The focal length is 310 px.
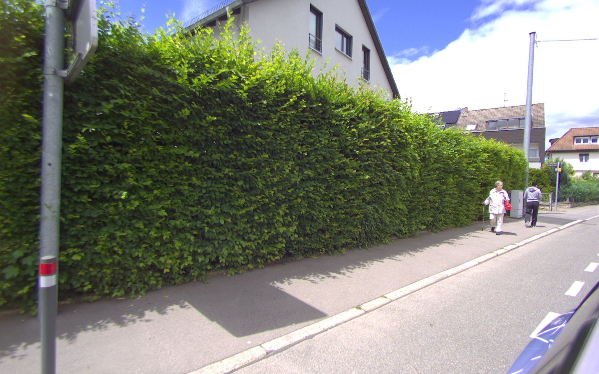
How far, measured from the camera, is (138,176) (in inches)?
150

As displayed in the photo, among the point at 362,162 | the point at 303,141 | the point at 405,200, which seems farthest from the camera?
the point at 405,200

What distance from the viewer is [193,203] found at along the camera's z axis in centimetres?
423

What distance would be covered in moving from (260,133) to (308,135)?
3.21 ft

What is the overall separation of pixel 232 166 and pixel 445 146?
632 cm

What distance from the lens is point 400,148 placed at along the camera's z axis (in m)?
7.07

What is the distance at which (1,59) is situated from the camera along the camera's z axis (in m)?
2.93

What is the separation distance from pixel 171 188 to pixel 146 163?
0.44 metres

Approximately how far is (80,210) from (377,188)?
5.22 m

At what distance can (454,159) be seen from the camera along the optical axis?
9.06m

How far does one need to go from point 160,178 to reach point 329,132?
119 inches

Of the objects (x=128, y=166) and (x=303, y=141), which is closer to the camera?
(x=128, y=166)

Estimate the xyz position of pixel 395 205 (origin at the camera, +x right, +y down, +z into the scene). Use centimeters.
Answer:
(239, 52, 743)

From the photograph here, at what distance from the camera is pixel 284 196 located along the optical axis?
5.18 m

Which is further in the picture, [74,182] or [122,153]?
[122,153]

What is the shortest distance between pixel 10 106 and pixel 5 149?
2.32ft

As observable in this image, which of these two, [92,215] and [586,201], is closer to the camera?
[92,215]

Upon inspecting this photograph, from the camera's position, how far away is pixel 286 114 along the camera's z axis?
16.2 ft

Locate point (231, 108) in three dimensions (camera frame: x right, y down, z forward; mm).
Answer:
(-878, -989, 4260)

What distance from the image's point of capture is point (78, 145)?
328 centimetres

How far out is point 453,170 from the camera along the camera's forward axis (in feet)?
31.4

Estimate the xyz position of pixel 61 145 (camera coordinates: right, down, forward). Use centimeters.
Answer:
(-243, -38, 322)

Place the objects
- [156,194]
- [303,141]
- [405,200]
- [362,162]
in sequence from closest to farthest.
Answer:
[156,194], [303,141], [362,162], [405,200]
